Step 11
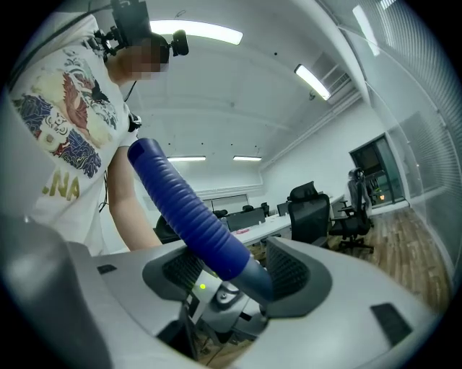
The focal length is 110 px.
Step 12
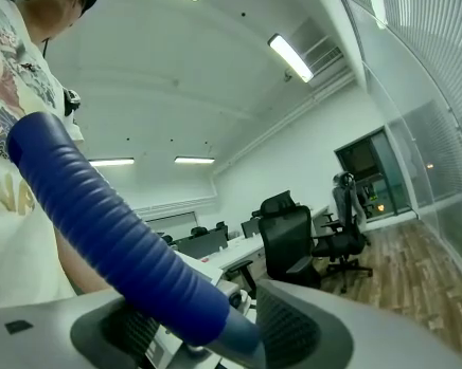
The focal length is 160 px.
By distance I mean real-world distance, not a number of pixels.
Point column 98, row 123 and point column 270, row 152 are 13.5 feet apart.
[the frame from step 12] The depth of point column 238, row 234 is 16.7 feet.
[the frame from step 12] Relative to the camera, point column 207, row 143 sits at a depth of 15.6 feet.
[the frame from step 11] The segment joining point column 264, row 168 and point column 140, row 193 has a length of 18.1 feet.
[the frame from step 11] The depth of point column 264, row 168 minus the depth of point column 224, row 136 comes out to 5.9 feet.
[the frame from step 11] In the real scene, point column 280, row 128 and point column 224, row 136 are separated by 6.7 feet, point to point.
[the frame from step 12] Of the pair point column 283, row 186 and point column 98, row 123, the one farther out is point column 283, row 186.
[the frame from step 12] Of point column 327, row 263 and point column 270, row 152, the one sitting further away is point column 270, row 152.
